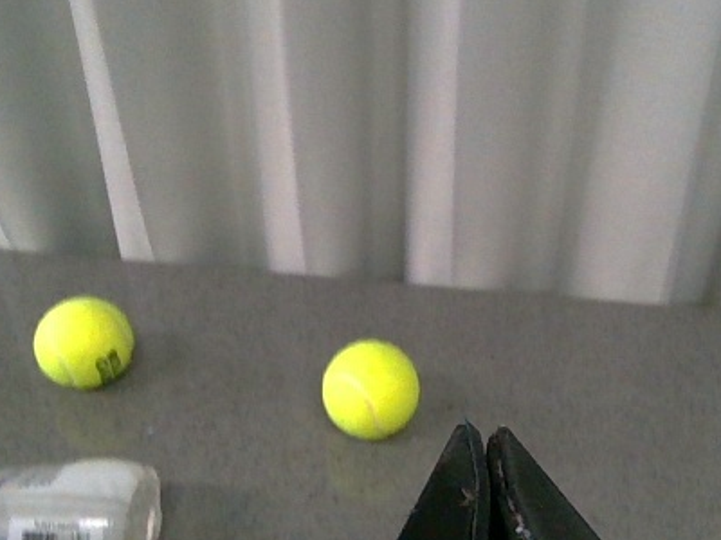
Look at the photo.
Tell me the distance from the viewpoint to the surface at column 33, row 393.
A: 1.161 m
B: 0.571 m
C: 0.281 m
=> B
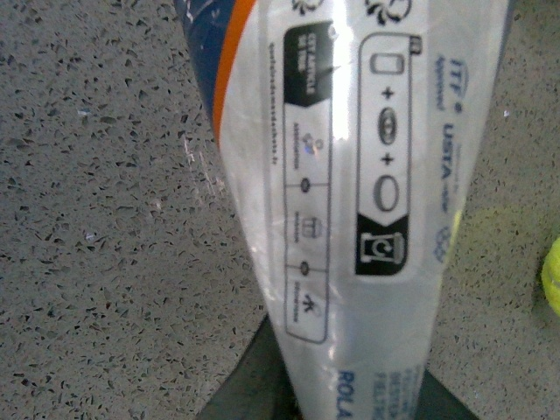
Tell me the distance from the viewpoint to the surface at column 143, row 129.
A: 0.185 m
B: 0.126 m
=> B
